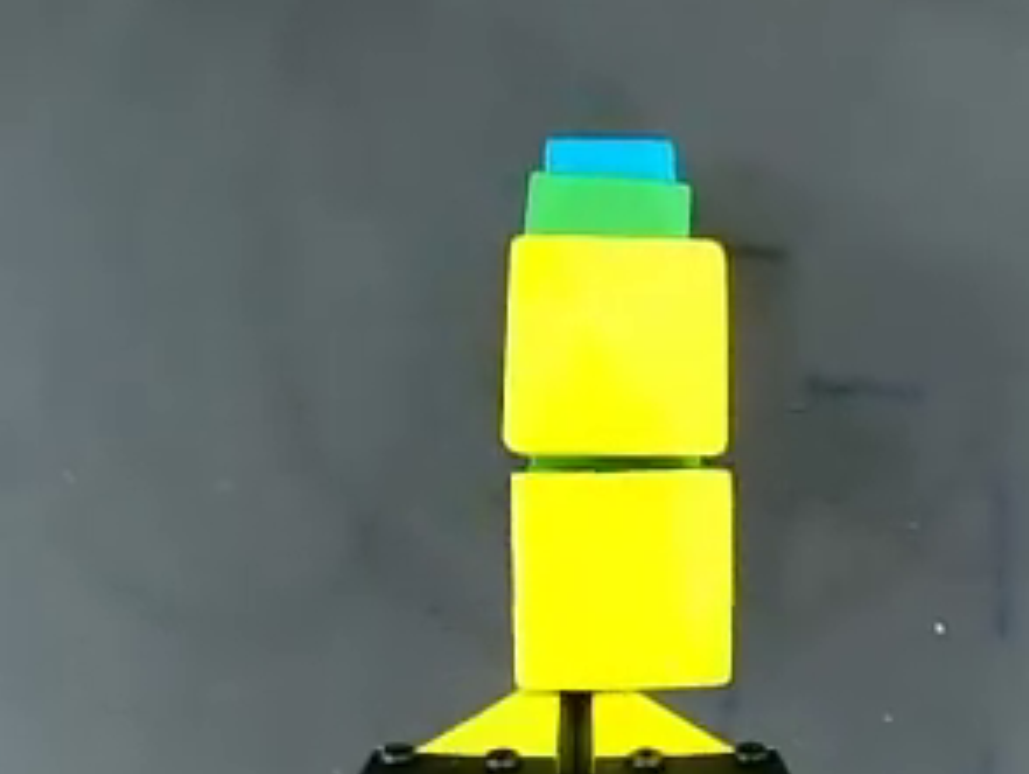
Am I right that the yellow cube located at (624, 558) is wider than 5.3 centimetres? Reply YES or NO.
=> NO
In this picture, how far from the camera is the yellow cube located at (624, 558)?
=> 8.9 centimetres
